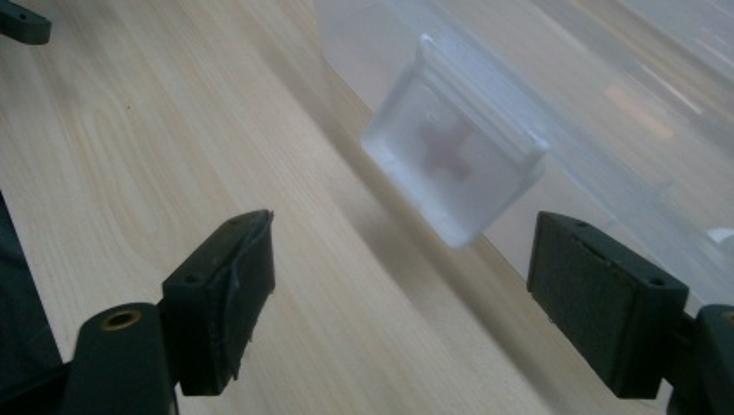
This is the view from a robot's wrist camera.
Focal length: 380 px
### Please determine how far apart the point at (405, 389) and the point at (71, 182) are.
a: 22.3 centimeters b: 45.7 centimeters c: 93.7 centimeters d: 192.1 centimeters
a

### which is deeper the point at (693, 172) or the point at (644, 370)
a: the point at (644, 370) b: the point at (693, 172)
b

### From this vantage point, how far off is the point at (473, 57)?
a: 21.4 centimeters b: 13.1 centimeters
b

